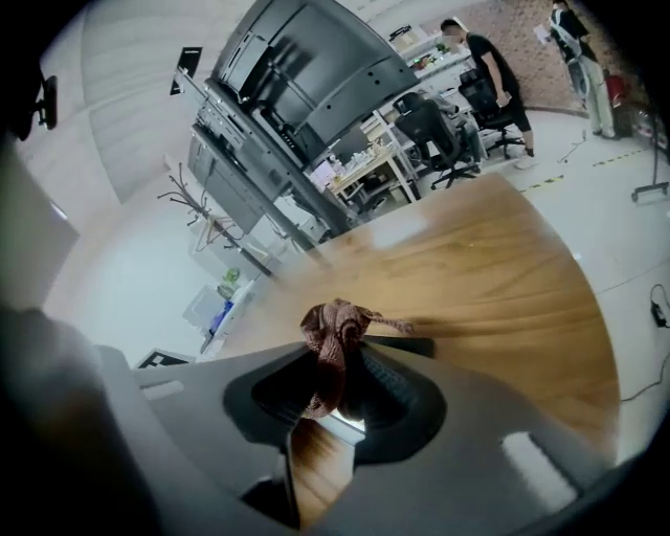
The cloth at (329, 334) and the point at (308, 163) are 591 millimeters apart.
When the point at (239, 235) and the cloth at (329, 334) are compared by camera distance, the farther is the point at (239, 235).
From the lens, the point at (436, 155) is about 1308 millimeters away.
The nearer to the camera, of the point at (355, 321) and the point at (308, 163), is the point at (355, 321).
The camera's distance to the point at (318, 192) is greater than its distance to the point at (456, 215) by 268 millimeters.
